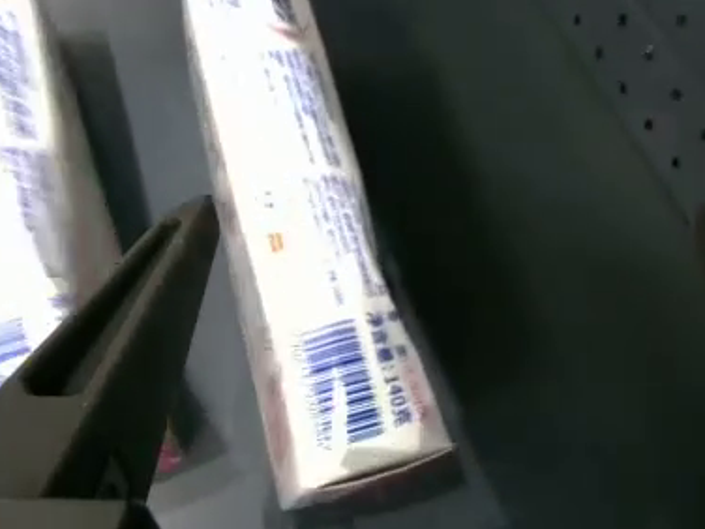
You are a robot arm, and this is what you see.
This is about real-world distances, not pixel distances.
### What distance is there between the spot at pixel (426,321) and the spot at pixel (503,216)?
Approx. 0.069 m

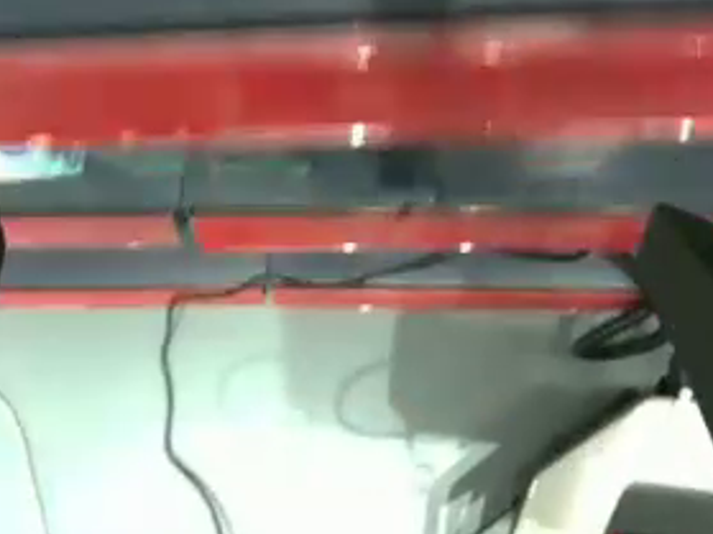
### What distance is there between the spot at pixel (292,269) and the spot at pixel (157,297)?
Approx. 0.173 m

